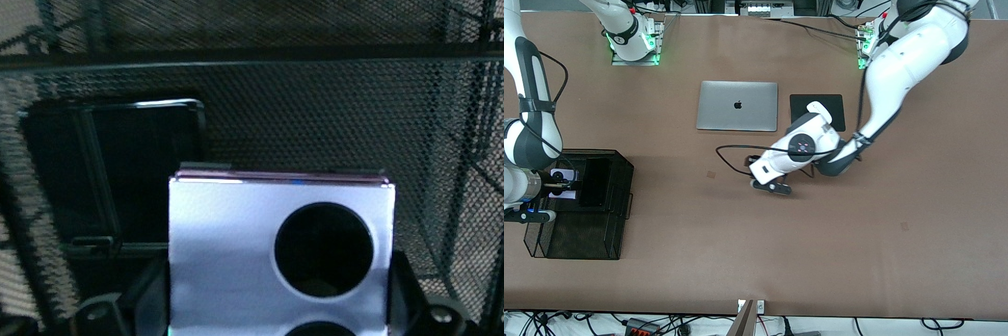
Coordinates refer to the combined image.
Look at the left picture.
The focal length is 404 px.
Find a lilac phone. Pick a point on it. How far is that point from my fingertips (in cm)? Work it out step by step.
Where the fingertips would meet: at (284, 264), depth ≈ 16.4 cm
Lilac phone: at (281, 268), depth ≈ 13.6 cm
Ahead = object depth − fingertip depth = 13.6 − 16.4 = -2.8 cm
Right of the fingertips ≈ 0.1 cm
Down from the fingertips ≈ -0.9 cm
Straight-line distance = √(ahead² + right² + down²) = √((-2.8)² + 0.1² + (-0.9)²) = 2.9 cm
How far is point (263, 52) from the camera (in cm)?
14.6
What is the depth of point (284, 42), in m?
0.292
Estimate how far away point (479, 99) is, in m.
0.239
